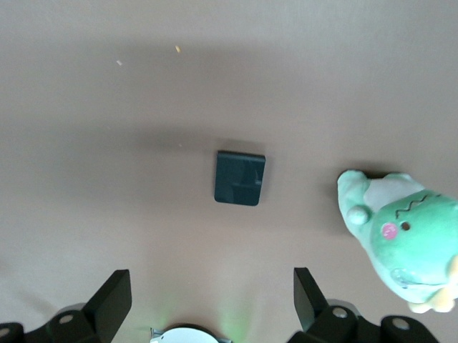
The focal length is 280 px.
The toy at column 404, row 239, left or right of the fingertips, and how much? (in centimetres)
Something like 18.2 centimetres right.
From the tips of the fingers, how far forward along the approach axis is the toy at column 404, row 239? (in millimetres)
102 millimetres ahead.
